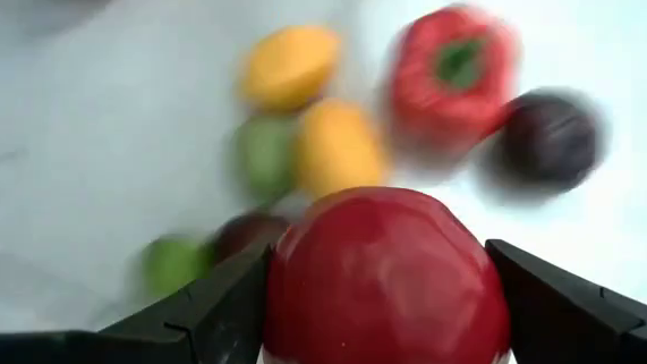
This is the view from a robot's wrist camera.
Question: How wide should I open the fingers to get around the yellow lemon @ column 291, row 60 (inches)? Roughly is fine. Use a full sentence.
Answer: Edge to edge, the yellow lemon @ column 291, row 60 spans 2 inches.

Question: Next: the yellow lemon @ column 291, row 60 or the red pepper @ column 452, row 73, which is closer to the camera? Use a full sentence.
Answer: Between the yellow lemon @ column 291, row 60 and the red pepper @ column 452, row 73, the lens is nearest to the red pepper.

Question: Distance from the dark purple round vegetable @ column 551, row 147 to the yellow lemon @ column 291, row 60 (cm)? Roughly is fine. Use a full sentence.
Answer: As the crow flies, the yellow lemon @ column 291, row 60 to the dark purple round vegetable @ column 551, row 147 is 16 centimetres.

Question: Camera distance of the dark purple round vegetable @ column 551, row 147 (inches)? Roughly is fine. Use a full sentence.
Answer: The dark purple round vegetable @ column 551, row 147 sits 8 inches from the camera.

